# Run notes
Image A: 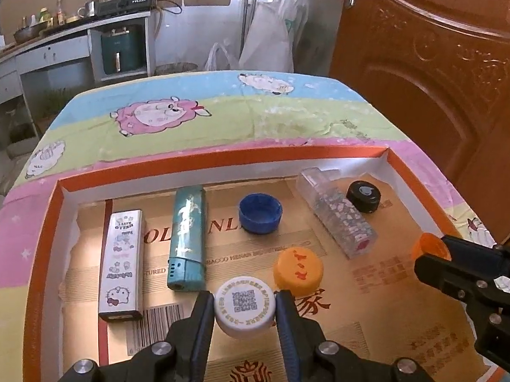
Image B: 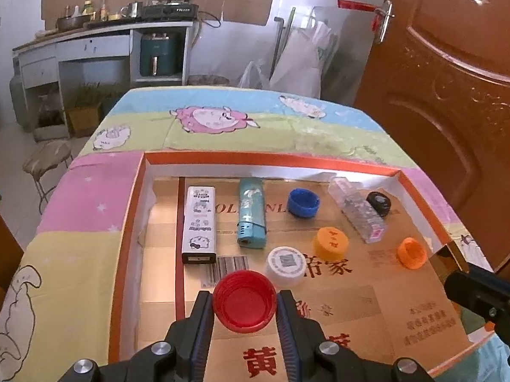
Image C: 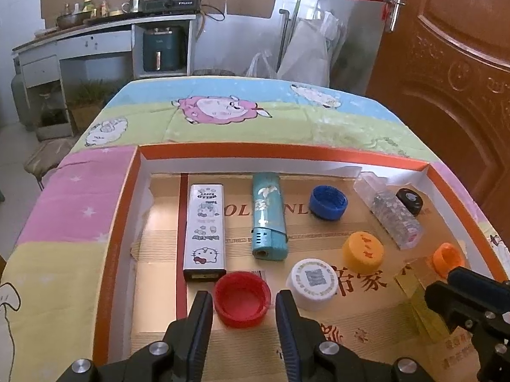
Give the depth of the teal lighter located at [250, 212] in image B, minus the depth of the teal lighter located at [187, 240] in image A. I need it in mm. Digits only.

58

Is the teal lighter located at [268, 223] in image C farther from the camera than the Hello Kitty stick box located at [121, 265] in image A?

yes

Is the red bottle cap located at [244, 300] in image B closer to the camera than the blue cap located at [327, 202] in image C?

yes

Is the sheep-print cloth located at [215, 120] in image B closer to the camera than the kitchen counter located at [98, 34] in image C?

yes

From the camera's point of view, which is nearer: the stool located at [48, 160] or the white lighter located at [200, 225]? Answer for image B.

white lighter

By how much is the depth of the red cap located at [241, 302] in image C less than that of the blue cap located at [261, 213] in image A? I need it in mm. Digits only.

46

